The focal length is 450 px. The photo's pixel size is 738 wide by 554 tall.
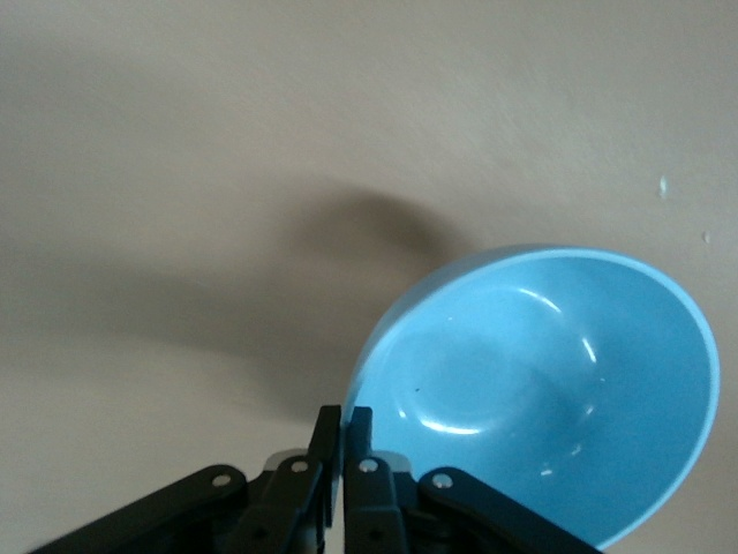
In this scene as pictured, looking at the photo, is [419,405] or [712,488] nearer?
[419,405]

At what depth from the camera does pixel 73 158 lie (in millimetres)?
185

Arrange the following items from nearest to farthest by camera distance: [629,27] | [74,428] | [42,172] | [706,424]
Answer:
[706,424] → [42,172] → [629,27] → [74,428]

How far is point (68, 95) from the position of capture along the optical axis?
0.176 m

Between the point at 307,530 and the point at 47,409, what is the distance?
0.193 meters

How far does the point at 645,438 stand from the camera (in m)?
0.178

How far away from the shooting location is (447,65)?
198 mm

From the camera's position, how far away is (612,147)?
226 mm

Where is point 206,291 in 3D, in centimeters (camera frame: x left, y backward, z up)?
(8.0, -21.5, -0.5)

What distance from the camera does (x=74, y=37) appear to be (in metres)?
0.170

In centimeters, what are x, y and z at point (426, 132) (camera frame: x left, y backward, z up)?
(-2.5, -20.7, 6.9)

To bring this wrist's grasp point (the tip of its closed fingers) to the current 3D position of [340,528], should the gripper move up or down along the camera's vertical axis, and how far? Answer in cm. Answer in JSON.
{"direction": "down", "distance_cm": 7.4}

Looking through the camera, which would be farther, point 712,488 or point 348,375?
point 712,488

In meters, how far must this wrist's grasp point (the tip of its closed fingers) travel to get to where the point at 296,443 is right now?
0.103

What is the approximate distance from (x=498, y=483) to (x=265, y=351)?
12.9cm

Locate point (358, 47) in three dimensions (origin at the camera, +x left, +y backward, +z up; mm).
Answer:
(6, -189, 99)

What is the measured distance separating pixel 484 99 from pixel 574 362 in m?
0.127

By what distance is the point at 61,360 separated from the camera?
21.5 centimetres

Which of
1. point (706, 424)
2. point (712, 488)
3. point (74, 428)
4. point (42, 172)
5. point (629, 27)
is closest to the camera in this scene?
point (706, 424)

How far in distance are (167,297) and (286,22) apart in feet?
0.437

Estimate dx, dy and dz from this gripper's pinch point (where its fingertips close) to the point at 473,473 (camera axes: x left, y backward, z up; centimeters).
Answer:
(-5.6, -3.8, -2.5)

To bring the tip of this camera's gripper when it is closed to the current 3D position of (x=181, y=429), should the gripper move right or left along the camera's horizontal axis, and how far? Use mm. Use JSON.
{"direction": "left", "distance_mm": 93}

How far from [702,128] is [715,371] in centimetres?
14.4

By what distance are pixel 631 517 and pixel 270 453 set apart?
0.180 metres

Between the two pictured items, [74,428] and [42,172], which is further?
[74,428]

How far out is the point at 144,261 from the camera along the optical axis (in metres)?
0.205

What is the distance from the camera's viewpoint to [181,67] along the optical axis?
7.08 inches
